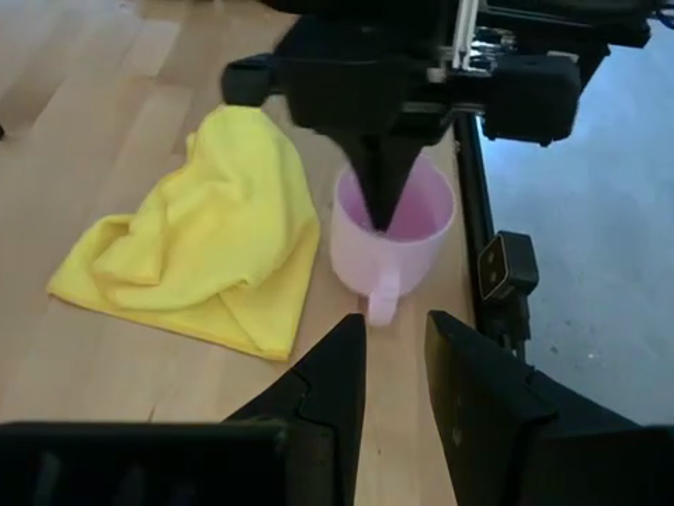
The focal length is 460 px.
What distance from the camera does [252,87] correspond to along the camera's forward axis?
0.838 feet

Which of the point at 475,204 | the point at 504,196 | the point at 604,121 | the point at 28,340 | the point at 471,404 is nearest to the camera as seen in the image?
the point at 471,404

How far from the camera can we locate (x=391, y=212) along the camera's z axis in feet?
0.938

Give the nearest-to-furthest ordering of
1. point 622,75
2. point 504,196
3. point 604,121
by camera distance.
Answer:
point 504,196, point 604,121, point 622,75

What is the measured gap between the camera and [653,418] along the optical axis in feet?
3.950

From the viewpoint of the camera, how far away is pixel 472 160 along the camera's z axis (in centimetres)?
48.3

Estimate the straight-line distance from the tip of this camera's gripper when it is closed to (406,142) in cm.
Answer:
16.1

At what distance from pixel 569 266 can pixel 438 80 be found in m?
1.463

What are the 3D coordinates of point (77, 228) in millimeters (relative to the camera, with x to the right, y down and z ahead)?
(-221, -21, 390)

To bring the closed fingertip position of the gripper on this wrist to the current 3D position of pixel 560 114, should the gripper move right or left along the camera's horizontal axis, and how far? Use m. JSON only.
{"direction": "right", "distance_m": 0.089}

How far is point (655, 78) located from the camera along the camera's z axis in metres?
2.310

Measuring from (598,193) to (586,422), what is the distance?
194.9 cm

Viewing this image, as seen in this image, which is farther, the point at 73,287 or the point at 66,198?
the point at 66,198

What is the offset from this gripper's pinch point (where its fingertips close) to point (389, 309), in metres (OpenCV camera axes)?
(0.029, 0.024, 0.242)

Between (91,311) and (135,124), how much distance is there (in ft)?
0.694

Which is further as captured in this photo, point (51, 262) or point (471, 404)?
point (51, 262)

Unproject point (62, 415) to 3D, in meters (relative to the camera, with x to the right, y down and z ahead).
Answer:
(-0.186, 0.110, 0.307)

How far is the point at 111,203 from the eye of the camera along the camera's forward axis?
0.408m

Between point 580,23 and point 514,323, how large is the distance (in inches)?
21.00

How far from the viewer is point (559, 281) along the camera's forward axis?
1450mm

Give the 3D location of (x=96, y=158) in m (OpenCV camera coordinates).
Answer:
(-0.230, -0.091, 0.437)

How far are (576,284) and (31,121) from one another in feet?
4.879

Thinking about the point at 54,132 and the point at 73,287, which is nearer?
the point at 73,287

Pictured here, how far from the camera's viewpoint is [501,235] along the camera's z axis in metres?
0.354

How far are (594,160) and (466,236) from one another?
1730mm

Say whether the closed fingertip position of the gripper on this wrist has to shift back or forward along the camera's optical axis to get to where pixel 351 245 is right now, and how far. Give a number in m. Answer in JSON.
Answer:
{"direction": "forward", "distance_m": 0.217}

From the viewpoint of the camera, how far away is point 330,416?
61 millimetres
